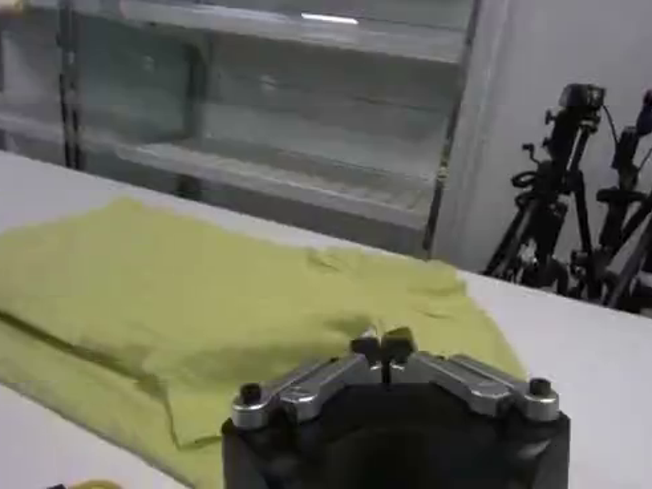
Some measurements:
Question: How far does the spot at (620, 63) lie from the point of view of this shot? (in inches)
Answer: about 47.7 in

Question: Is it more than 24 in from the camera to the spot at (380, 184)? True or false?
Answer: true

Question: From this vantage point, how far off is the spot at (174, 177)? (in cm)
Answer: about 158.0 cm

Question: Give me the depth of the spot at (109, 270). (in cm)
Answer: about 43.4 cm

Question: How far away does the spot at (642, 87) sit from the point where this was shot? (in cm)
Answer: about 120.7 cm

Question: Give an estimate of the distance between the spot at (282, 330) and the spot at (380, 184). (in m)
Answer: about 0.918 m

